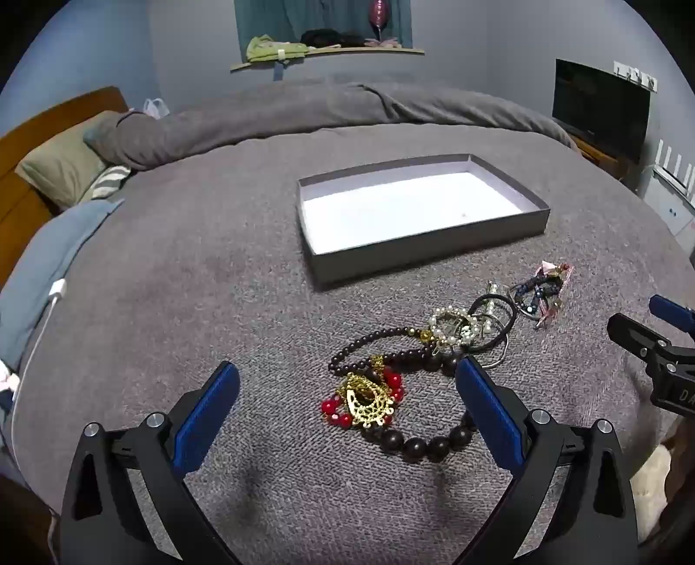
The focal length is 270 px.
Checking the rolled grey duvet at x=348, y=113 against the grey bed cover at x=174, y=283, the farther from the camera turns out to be the rolled grey duvet.
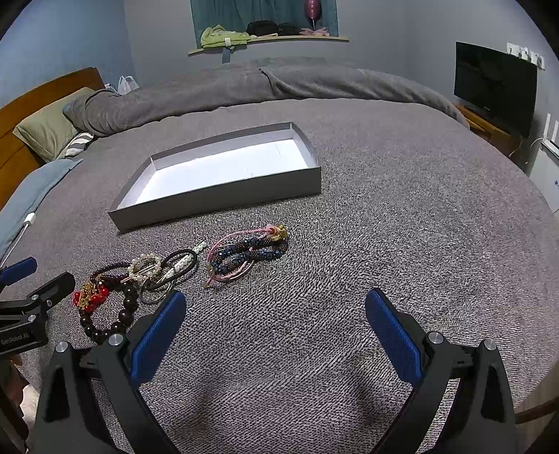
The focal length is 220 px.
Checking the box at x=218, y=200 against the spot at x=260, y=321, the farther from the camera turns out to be the box at x=218, y=200.
